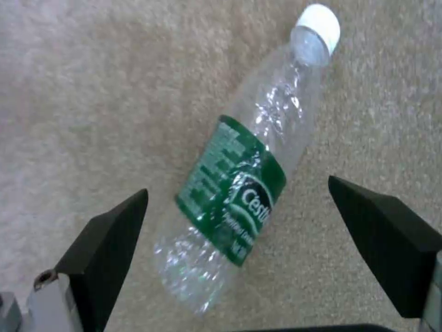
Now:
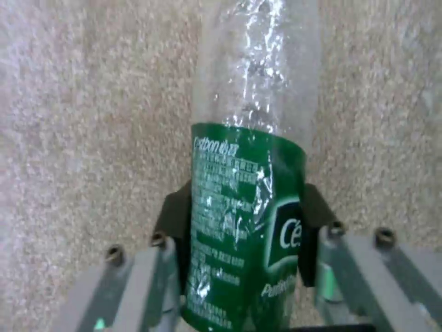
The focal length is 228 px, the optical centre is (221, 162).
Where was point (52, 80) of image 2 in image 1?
[105, 95]
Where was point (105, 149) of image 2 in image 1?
[147, 147]
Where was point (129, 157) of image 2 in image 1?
[165, 153]
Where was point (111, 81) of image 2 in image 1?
[152, 97]
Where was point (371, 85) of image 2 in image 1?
[336, 105]
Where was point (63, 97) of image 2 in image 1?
[114, 108]
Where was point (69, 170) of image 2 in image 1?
[118, 163]
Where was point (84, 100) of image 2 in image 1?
[131, 110]
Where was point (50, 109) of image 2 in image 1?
[103, 116]
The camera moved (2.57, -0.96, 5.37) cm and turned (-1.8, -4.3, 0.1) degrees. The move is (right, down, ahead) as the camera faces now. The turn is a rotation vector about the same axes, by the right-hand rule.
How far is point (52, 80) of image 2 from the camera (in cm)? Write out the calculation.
Match in image 1: (105, 95)
Lens distortion: small, but non-square pixels can throw off triangulation
Depth: about 14.9 cm
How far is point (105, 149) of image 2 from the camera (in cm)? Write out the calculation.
Match in image 1: (147, 147)
Lens distortion: small
Without the rotation = (147, 147) rotated by (1.8, 4.3, -0.1) degrees = (165, 140)
Disparity in x = 165 - 105 = 60 px
Pixels from centre = 165 - 221 = -56 px
Depth = (focal length * move right - pixels from centre * move ahead) / disparity = (228 * 2.57 - (-56) * 5.37) / 60 = (585.96 - (-300.72)) / 60 = 886.68 / 60 = 14.8 cm
